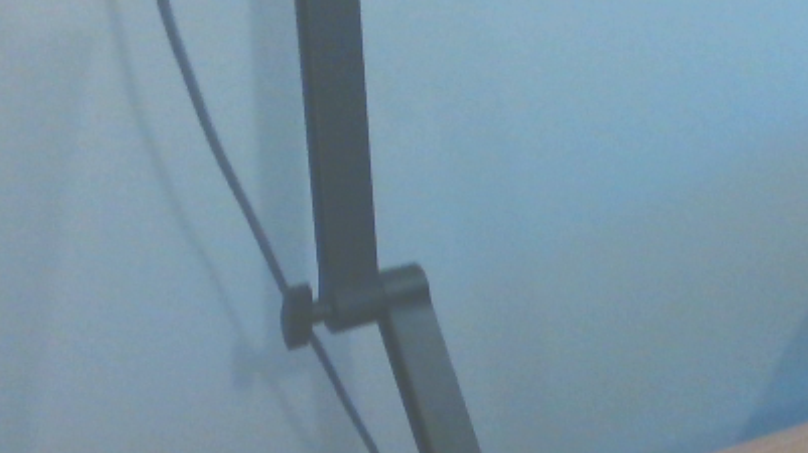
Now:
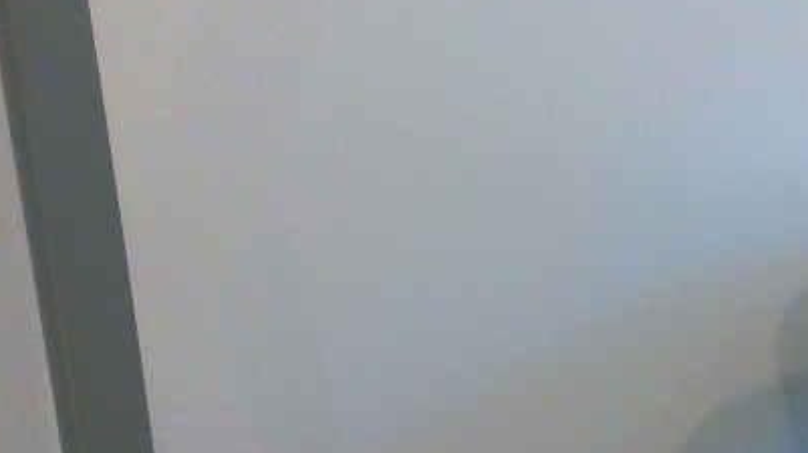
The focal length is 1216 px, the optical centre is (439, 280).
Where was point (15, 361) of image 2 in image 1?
[281, 149]
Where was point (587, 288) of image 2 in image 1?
[754, 123]
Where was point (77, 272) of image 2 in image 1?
[330, 93]
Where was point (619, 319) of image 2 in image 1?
[784, 152]
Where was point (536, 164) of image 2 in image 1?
[714, 12]
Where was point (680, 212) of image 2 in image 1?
out of view
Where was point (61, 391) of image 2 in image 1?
[315, 175]
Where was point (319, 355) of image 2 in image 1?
[511, 163]
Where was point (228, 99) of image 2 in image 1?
out of view
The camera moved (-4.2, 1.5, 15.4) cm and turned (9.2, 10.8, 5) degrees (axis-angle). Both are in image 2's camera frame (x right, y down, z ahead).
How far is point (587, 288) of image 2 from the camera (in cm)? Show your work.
In image 1: (754, 123)
Lens distortion: small
Without the rotation = (754, 123) rotated by (-9.2, -10.8, -5) degrees = (510, 305)
Parallax in x = 510 − 587 = -77 px
Pixels from centre = 510 − 439 = 71 px
Depth = (focal length × move right − pixels from centre × move ahead) / parallax = (1216 × (-4.2) − 71 × 15.4) / (-77) = (-5107.2 − 1093.4) / (-77) = -6200.6 / (-77) = 80.5 cm
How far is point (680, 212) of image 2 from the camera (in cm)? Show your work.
In image 1: out of view, so can't triangulate
Depth ≈ 82.7 cm
